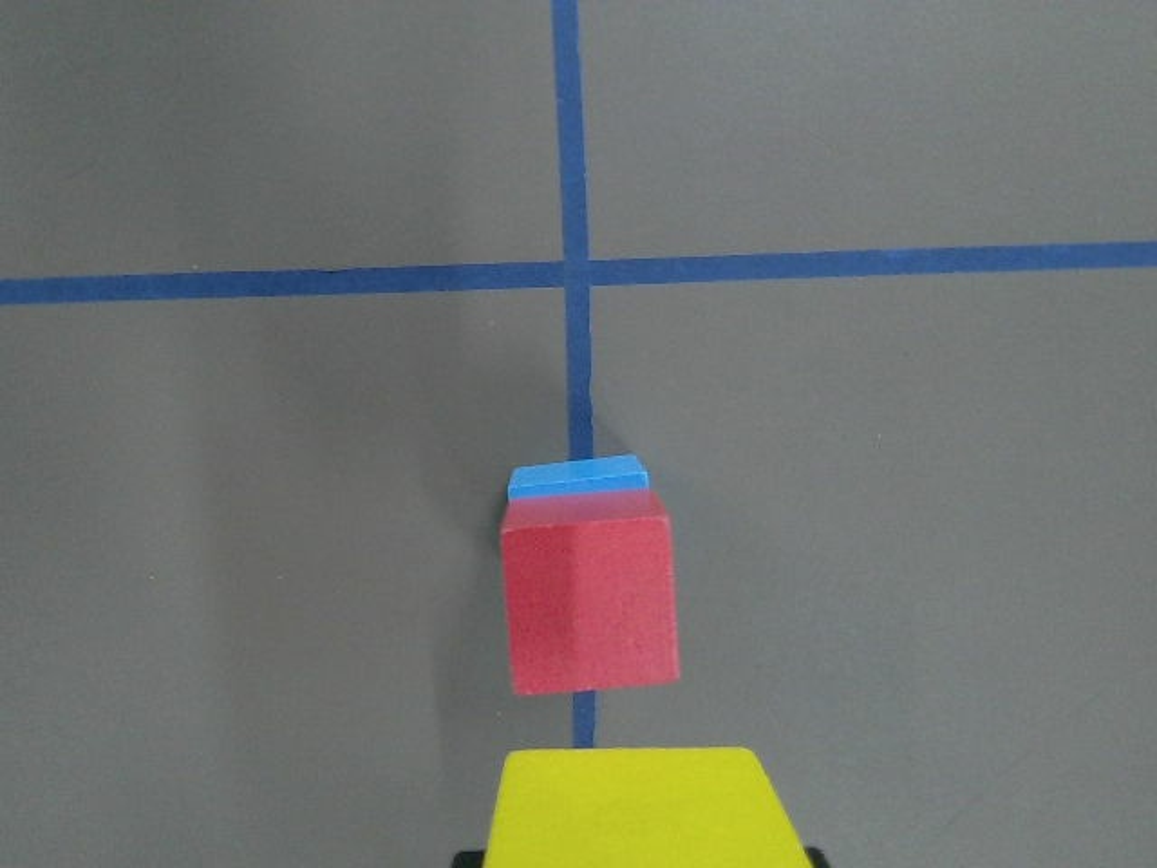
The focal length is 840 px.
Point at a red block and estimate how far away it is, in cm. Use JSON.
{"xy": [588, 599], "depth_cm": 24.9}
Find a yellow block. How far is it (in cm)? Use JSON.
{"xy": [633, 807], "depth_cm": 14.3}
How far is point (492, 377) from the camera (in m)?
0.33
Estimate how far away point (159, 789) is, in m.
0.35
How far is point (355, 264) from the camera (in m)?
0.32
